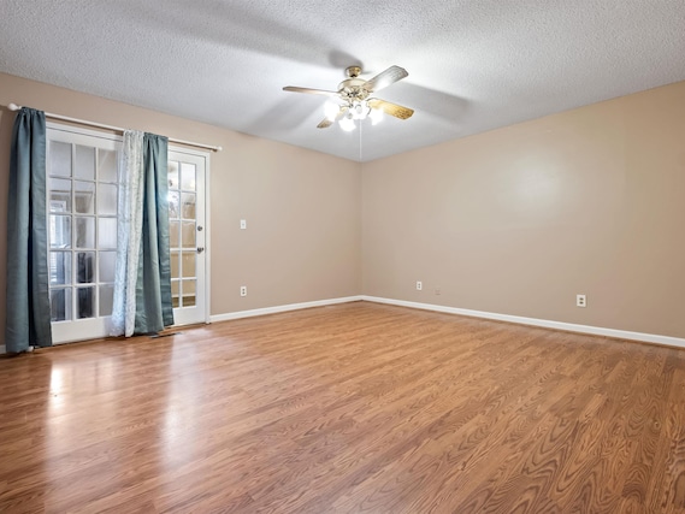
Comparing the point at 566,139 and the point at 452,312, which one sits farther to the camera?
the point at 452,312

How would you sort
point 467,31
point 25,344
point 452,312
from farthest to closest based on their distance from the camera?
point 452,312
point 25,344
point 467,31

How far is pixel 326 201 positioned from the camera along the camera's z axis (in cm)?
541

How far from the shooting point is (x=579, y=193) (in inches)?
144

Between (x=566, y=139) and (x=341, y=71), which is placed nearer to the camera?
(x=341, y=71)

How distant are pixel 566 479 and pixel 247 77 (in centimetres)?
333

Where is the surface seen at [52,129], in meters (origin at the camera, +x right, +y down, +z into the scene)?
(-2.63, -1.16, 3.08)

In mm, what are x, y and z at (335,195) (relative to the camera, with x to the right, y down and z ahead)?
(-122, -980, 5530)

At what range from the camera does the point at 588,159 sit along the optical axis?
3.60 metres

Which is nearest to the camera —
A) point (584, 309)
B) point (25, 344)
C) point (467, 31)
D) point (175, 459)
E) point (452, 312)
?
point (175, 459)

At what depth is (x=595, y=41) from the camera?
8.11 feet

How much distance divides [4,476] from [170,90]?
305 centimetres

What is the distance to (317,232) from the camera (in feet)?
17.3

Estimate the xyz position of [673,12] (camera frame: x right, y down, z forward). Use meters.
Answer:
(2.02, -1.49, 2.17)

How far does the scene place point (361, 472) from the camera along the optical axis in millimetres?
1365

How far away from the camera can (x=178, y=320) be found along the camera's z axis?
3877 mm

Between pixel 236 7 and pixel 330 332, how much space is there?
9.33 ft

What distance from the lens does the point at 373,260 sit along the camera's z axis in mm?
5783

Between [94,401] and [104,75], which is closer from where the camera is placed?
[94,401]

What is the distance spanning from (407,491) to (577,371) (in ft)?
6.31

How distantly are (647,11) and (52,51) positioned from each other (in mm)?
4041

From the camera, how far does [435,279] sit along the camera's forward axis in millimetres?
4927

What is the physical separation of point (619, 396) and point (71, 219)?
4465mm
